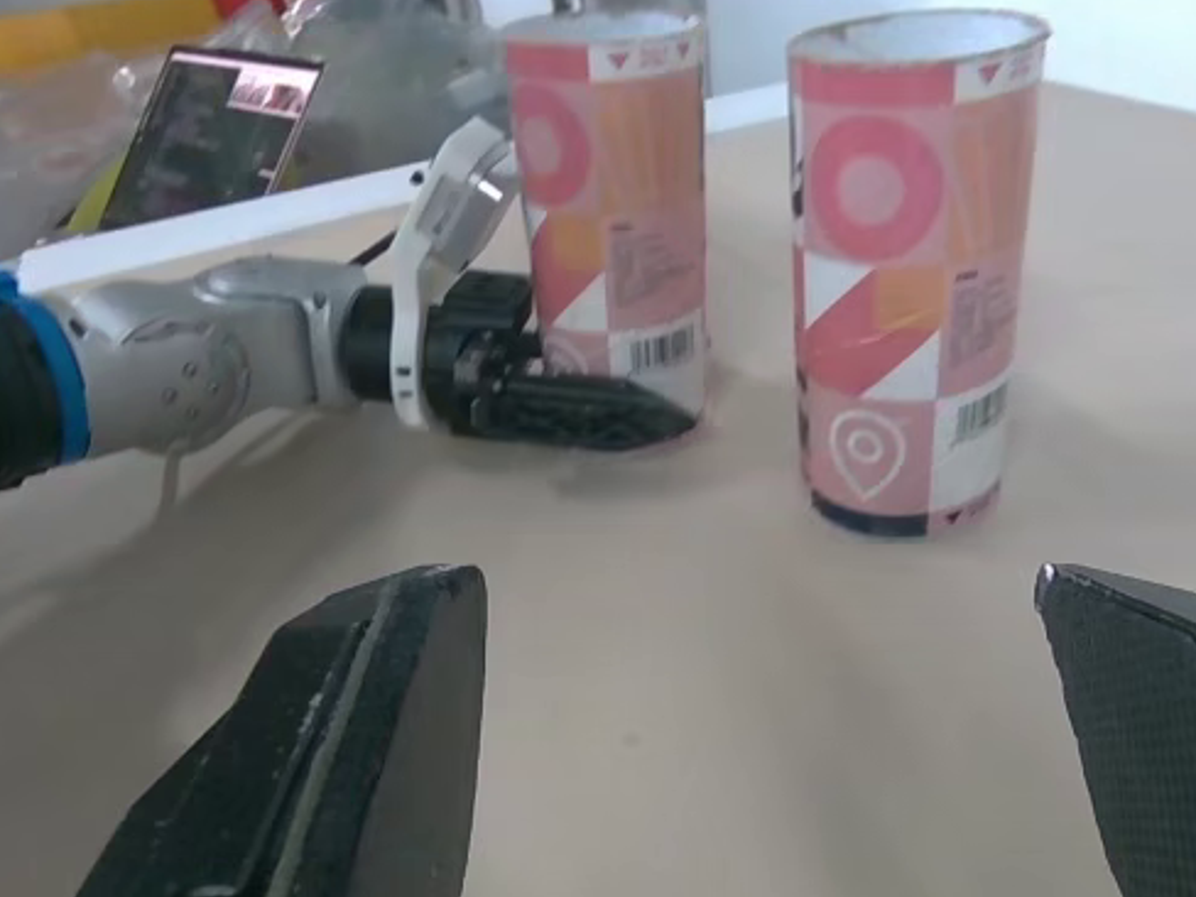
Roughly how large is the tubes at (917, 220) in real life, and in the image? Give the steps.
Real size ~ 15.6 cm
Edge pixels: (917, 11), (917, 535)
Size in pixels = 535 - 11 = 524 px
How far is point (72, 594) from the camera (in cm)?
33.0
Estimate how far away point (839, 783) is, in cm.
23.0
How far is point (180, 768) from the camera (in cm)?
6.3
